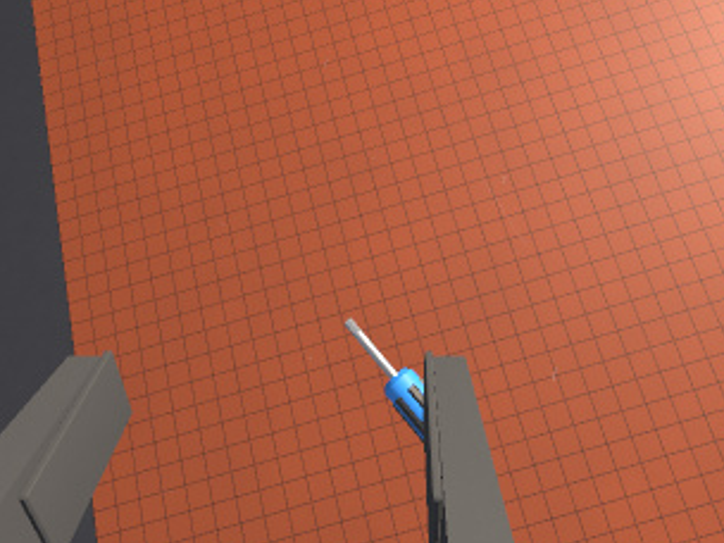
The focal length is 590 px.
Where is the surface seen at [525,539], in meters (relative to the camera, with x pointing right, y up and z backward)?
(0.085, -0.137, -0.317)

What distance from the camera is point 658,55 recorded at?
0.35 m

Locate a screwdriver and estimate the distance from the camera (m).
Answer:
(401,384), 0.320 m

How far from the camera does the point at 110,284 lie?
1.240 feet

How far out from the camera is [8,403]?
1349 mm

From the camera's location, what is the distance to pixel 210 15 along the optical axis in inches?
15.83

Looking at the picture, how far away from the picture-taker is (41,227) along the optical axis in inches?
55.64

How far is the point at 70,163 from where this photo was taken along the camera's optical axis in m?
0.40

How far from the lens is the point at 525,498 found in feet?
1.05

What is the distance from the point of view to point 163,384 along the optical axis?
0.36m

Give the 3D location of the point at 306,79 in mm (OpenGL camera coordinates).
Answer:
(-37, 127, -382)
